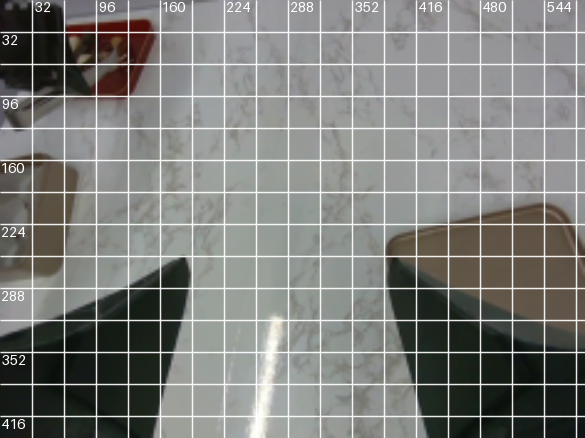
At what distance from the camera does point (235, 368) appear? Around 41.2 cm.
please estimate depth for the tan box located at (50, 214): Close to 52.8 cm.
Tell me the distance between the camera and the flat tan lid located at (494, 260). It's roughly 37.0 cm from the lens.
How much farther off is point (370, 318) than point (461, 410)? 30.2 cm more distance.
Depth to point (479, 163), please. I'd estimate 41.1 cm.
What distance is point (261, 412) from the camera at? Maybe 38.8 cm.
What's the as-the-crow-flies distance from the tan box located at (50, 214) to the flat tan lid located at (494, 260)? Looks like 59.4 cm.
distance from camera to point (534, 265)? Close to 35.9 cm.
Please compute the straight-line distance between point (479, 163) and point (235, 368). Around 36.9 cm.
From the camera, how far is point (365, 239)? 41.9 cm, roughly.
